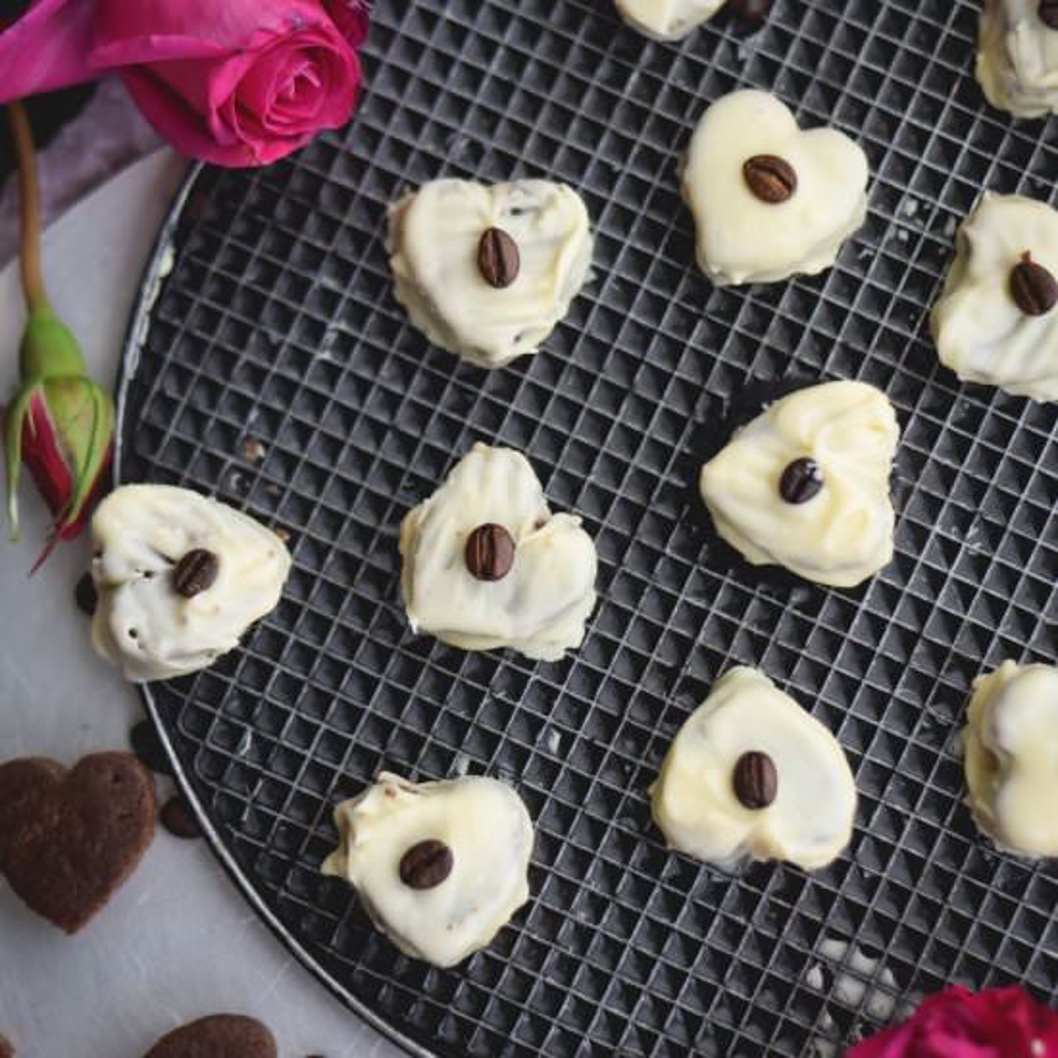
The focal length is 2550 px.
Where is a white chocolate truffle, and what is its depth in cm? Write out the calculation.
Location: (470, 862)
Edges: (339, 830), (528, 891)
Size in pixels = sqrt((528 - 339)^2 + (891 - 830)^2) = 199 px
Physical size: about 3.6 cm
Distance from the camera = focal length * physical size / size in pixels = 2550 * 3.6 / 199 = 46.1 cm
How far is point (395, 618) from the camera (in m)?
0.478
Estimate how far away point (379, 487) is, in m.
0.479
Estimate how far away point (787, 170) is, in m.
0.469
